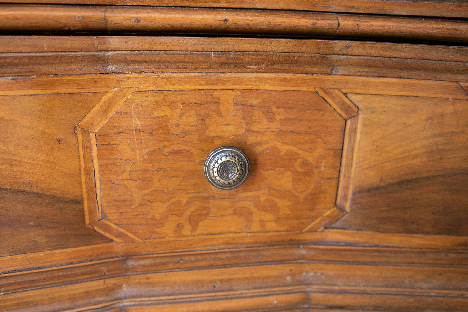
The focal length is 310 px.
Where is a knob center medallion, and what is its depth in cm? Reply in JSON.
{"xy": [226, 167], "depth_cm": 21.4}
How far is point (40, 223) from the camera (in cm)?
22.0
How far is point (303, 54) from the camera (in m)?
0.210
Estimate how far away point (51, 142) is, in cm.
20.8
